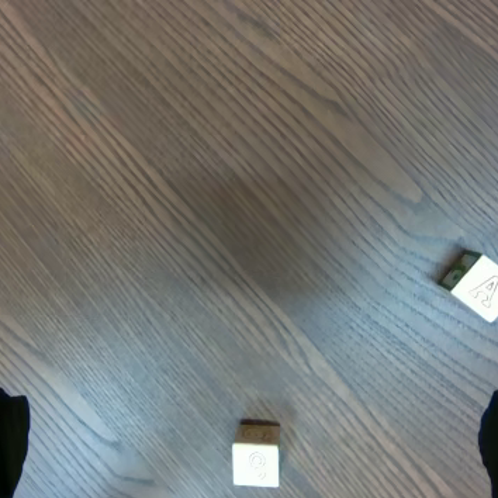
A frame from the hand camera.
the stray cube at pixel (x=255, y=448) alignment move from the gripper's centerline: 1 centimeter to the right, 18 centimeters down
